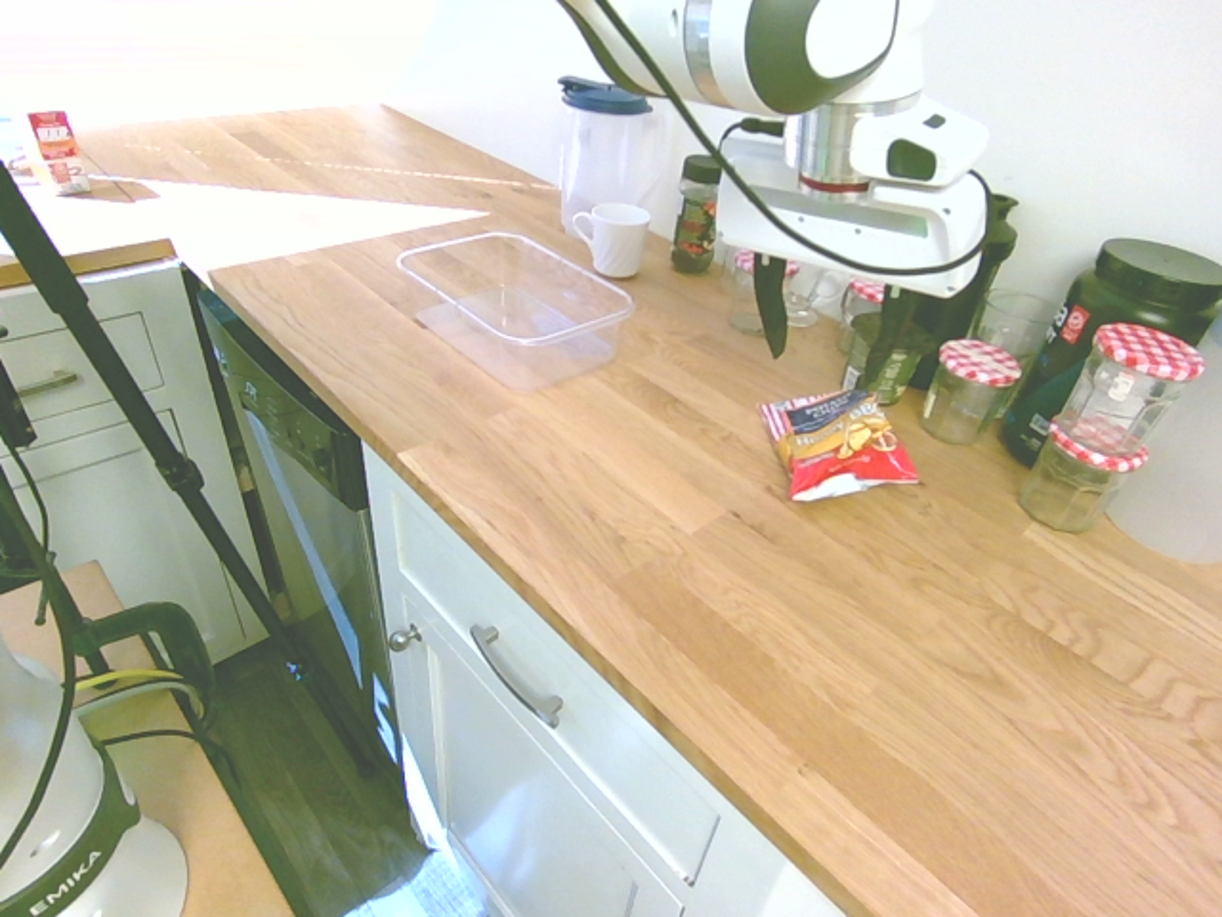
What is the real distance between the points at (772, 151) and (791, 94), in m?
0.152
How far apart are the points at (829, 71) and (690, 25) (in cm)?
8.0
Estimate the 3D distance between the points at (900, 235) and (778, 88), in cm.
15.9
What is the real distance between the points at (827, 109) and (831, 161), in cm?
3.2
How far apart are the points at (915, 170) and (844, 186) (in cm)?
5.3
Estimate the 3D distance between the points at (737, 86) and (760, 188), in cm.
16.0
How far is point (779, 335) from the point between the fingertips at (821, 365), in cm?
4.4
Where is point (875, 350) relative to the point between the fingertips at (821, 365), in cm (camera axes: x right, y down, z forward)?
2.6, -0.5, -5.5
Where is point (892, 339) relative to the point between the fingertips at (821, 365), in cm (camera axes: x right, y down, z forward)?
3.9, -1.4, -5.5
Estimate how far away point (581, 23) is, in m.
0.461
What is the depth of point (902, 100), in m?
0.462
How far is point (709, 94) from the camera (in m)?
0.433
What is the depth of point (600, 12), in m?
0.444
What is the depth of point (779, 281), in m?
0.600
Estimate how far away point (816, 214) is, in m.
0.538
